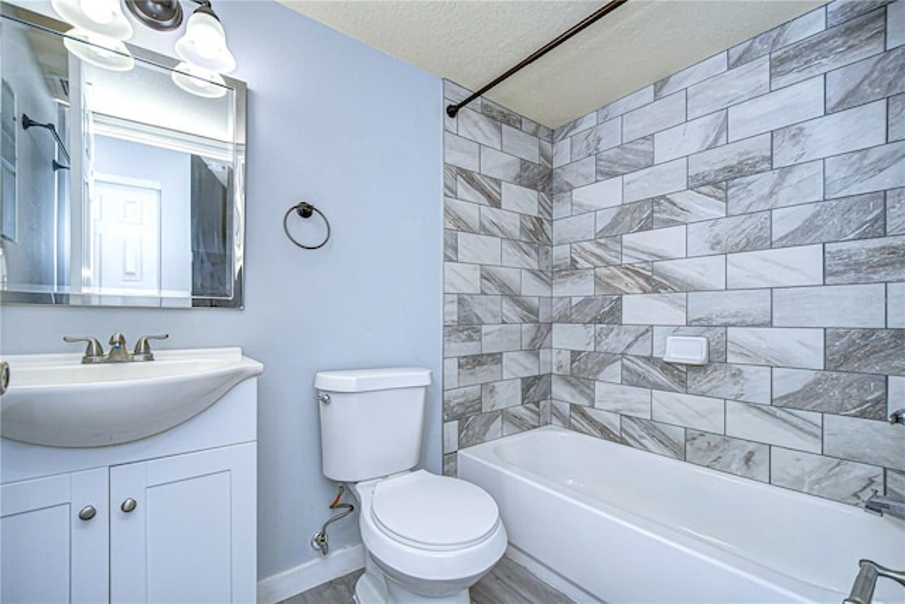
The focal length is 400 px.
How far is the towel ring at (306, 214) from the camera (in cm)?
161.6
